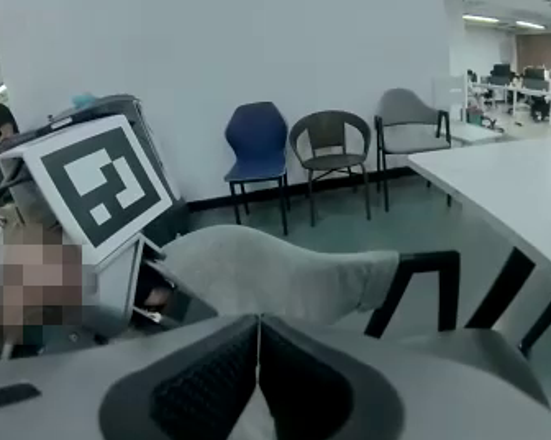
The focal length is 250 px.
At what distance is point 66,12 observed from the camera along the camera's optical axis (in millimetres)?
1178

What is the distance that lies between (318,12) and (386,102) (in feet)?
2.77

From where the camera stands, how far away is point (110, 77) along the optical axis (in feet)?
4.94

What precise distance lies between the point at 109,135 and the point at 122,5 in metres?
2.17

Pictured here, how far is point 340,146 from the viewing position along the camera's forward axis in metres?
1.83

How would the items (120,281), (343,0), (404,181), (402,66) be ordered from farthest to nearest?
(404,181)
(402,66)
(343,0)
(120,281)

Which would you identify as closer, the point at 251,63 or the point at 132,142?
the point at 132,142

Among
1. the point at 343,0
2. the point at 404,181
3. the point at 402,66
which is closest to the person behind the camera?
the point at 343,0

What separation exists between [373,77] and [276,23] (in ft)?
2.76

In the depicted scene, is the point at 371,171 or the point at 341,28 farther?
the point at 371,171

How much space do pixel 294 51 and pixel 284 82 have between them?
24.2 centimetres

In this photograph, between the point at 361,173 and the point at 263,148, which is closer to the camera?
the point at 263,148

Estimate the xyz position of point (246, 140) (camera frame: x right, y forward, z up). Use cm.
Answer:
(-20.5, 171.3, 57.4)

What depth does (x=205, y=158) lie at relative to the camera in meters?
1.90

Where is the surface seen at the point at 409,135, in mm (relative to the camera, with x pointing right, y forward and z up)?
(1045, 1732, 634)

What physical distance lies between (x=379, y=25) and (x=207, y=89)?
141.0 cm

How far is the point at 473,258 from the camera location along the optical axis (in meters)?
1.17

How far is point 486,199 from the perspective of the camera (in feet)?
0.94

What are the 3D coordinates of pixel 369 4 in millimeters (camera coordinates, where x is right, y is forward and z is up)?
(735, 1393, 1580)

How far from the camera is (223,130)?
1.80 meters

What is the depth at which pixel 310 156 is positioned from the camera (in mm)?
1912

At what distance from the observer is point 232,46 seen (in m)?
1.50

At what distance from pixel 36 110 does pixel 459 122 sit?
385.7 cm
